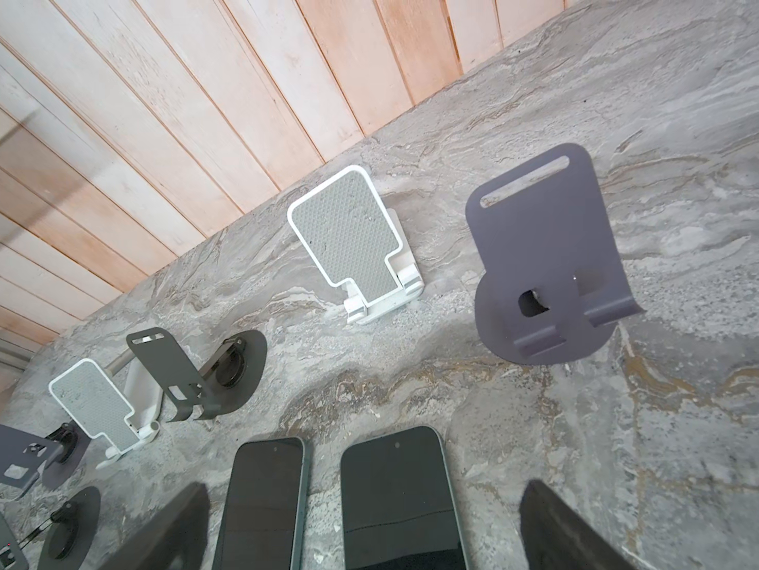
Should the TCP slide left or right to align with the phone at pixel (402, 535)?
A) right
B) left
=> A)
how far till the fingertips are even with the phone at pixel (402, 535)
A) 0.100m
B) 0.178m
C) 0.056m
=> C)
